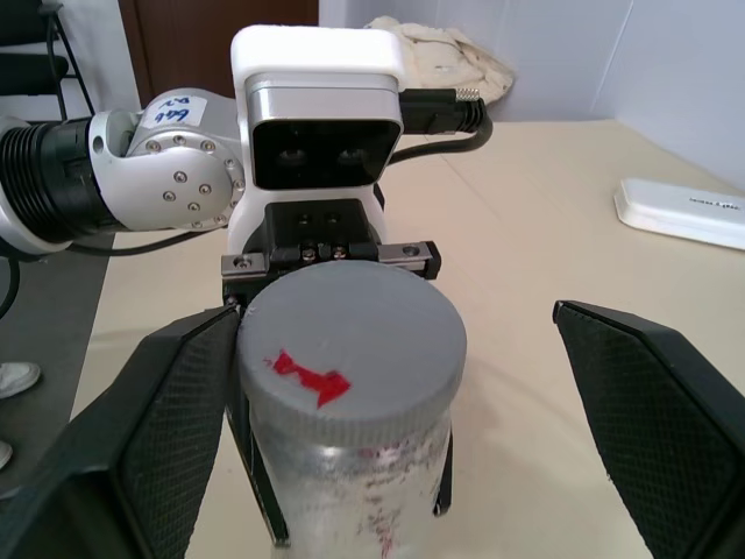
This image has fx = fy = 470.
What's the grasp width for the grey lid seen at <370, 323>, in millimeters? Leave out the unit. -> 45
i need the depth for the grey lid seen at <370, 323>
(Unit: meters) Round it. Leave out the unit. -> 0.10
